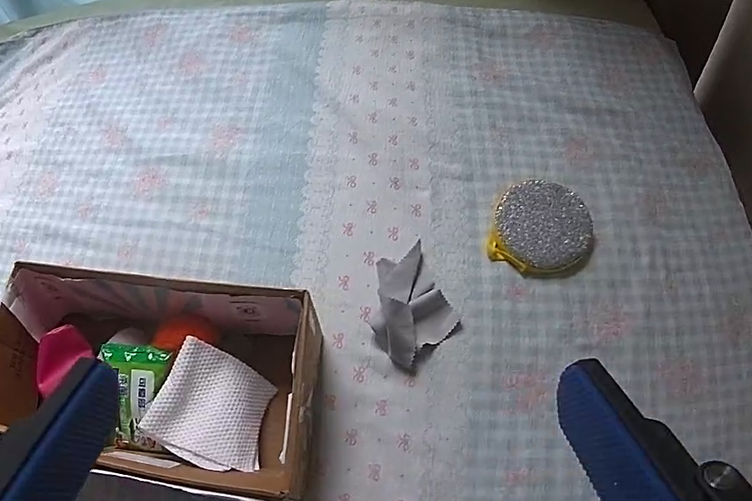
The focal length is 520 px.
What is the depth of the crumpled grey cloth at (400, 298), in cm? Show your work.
Real span ≈ 10.9 cm
Opposite edges: (380, 259), (429, 353)
Apparent span = √((429 - 380)² + (353 - 259)²) = 106 px
Distance = focal length × real span / apparent span = 520 × 10.9 / 106 = 53.5 cm
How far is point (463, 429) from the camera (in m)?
0.435
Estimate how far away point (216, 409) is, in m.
0.422
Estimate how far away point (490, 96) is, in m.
0.631
